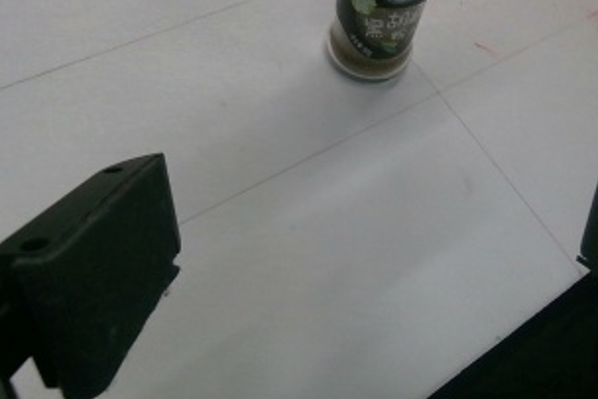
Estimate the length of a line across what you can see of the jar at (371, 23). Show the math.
Physical span ≈ 3.5 cm
Endpoints: (335, 16), (414, 32)
Apparent span = sqrt((414 - 335)^2 + (32 - 16)^2) = 81 px
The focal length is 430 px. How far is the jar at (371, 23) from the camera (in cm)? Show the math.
Depth = focal length * physical span / apparent span = 430 * 3.5 / 81 = 18.6 cm
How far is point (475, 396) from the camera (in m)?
0.16
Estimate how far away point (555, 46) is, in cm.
23.2
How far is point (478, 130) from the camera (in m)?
0.20
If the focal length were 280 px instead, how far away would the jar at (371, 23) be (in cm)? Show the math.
Depth = focal length * physical span / apparent span = 280 * 3.5 / 81 = 12.1 cm
